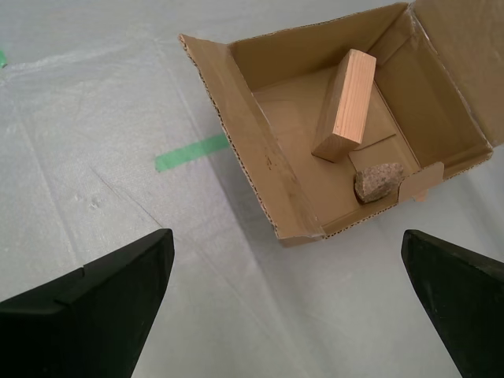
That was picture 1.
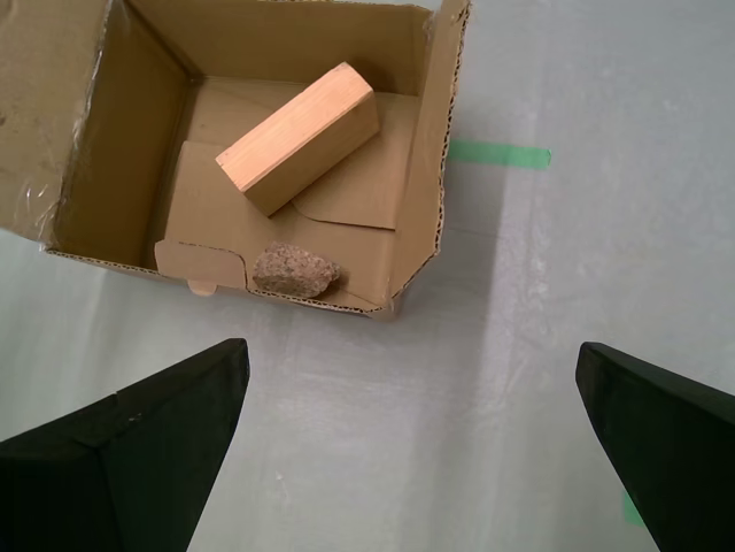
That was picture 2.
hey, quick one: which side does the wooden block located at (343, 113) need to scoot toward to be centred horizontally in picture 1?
Left
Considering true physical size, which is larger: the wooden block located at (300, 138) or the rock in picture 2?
The wooden block
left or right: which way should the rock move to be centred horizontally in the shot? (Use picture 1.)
Left
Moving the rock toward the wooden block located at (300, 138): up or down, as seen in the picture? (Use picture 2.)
Up
